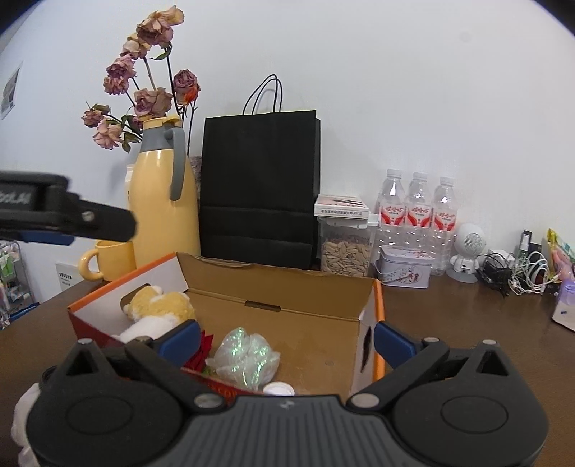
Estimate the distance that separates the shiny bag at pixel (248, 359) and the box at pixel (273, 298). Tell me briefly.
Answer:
Straight line: 7.0 in.
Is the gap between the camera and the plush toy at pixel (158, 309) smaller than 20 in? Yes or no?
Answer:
yes
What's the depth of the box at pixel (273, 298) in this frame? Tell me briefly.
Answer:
Roughly 15.7 in from the viewpoint.
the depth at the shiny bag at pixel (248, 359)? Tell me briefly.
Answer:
About 8.8 in from the camera.
